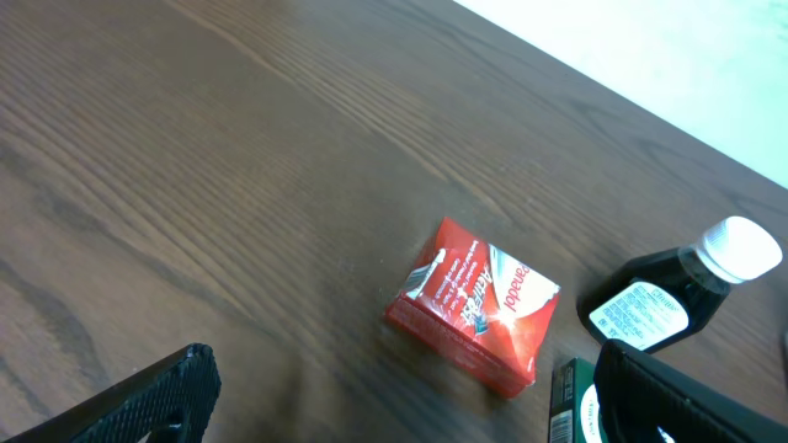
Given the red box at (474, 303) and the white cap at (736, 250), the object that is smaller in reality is the white cap.
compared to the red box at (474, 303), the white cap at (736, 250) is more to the right in this shot.
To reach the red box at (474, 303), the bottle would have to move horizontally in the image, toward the left.
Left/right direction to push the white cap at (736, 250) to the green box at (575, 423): left.
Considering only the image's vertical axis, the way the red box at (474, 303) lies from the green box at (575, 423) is up.
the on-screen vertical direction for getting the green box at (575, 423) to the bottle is up
